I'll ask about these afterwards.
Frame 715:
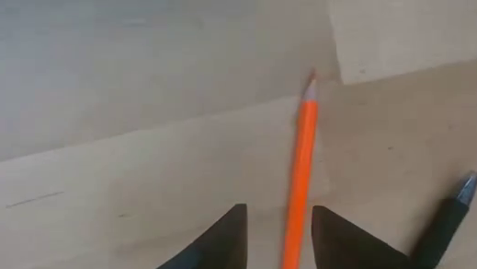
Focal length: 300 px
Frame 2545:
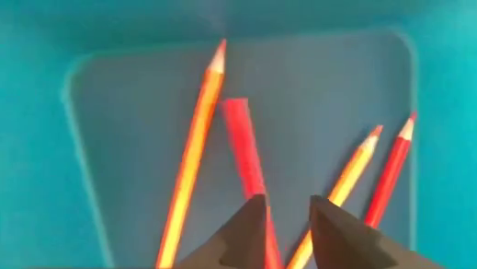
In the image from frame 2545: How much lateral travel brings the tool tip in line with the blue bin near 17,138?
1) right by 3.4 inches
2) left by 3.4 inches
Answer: 2
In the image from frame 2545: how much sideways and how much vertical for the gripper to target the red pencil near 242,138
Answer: Left by 0.6 inches and up by 0.7 inches
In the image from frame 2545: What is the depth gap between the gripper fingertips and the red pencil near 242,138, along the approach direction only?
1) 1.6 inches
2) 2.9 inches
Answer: 1
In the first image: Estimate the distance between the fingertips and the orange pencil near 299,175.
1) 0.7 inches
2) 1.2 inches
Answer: 2
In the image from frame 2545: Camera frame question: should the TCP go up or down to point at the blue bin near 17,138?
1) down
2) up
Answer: 2
